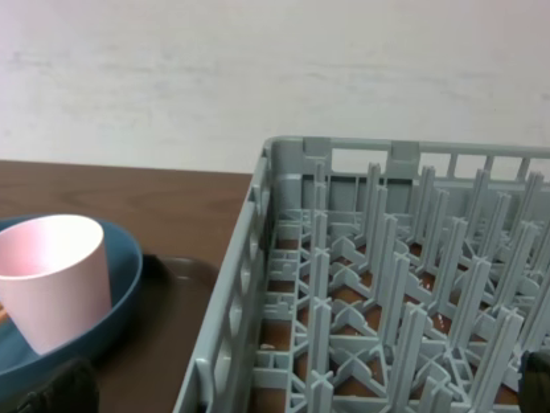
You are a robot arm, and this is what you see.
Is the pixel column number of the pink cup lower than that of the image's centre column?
yes
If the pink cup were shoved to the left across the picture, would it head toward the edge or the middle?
the edge
